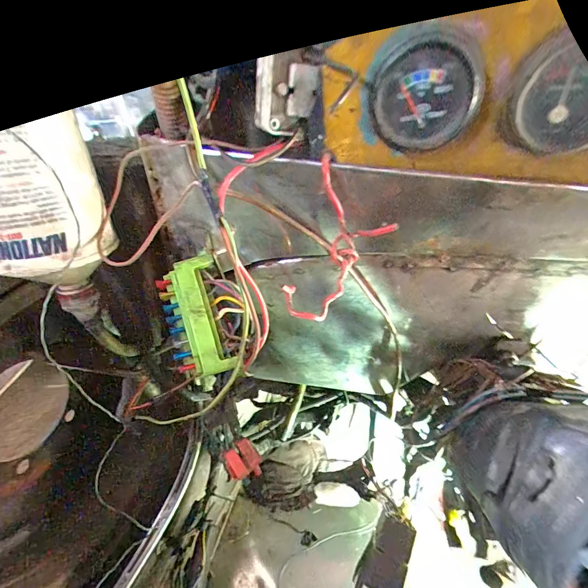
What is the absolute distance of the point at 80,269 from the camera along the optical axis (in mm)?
256

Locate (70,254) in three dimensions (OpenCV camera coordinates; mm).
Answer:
(-159, -28, 242)

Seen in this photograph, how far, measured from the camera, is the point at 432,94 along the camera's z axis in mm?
186

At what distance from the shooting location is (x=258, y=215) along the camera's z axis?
25.2 cm

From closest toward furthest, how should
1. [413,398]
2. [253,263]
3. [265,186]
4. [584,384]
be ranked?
[265,186] < [253,263] < [584,384] < [413,398]

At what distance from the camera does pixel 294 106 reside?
20.4 centimetres

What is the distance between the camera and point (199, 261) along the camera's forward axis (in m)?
0.258

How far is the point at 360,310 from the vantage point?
34.5cm

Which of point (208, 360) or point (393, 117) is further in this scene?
point (208, 360)

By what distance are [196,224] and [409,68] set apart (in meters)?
0.188

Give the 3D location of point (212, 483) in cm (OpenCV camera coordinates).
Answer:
(-12.3, 28.9, 51.8)

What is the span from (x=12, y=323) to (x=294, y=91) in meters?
0.319

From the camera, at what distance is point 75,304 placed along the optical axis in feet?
0.938

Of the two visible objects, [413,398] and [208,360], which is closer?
[208,360]

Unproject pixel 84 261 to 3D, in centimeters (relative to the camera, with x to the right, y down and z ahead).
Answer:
(-15.4, -2.4, 24.9)

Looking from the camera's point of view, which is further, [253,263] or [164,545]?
[164,545]

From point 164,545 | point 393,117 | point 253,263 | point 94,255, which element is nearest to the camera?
point 393,117

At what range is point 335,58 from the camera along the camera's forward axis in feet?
0.622

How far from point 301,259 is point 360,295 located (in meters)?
0.075

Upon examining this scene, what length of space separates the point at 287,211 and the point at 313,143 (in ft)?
0.162

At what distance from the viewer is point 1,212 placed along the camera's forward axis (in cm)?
21.6

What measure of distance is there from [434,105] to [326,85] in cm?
6.1

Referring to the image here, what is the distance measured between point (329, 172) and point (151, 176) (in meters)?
0.146
